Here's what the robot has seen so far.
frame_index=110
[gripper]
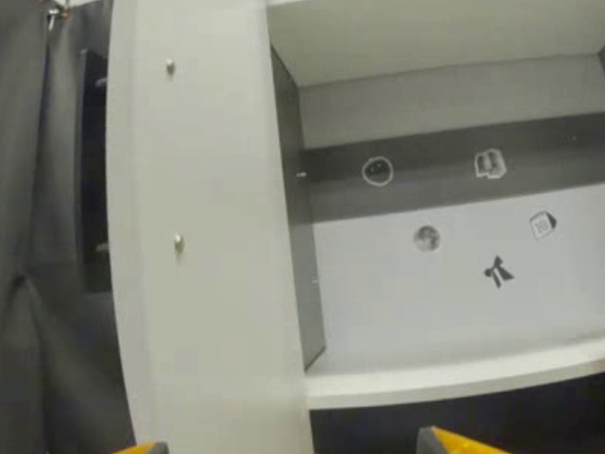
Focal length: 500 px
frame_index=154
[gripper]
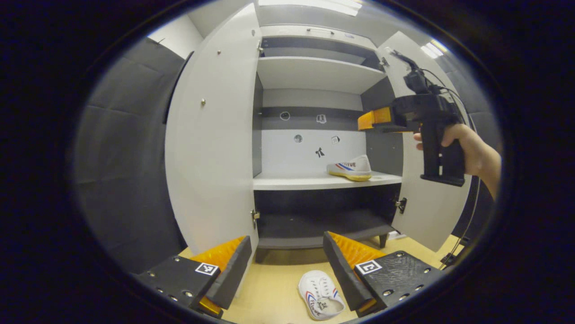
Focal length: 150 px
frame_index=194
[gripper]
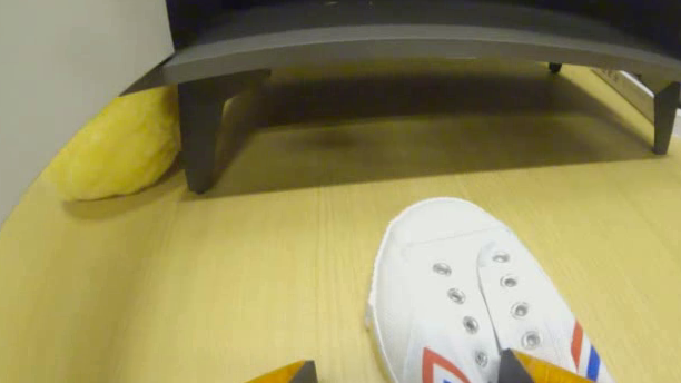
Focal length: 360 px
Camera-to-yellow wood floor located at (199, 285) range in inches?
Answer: 8.2
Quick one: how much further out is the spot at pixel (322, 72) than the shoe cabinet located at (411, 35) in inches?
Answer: 9.9
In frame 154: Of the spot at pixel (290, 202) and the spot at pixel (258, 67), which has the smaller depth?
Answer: spot at pixel (258, 67)
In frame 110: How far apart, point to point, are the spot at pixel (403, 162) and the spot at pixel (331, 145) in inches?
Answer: 4.2
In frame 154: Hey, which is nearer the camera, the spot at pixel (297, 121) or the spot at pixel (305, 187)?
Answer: spot at pixel (305, 187)
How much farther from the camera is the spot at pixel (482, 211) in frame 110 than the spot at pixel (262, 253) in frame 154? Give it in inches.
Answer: 10.9
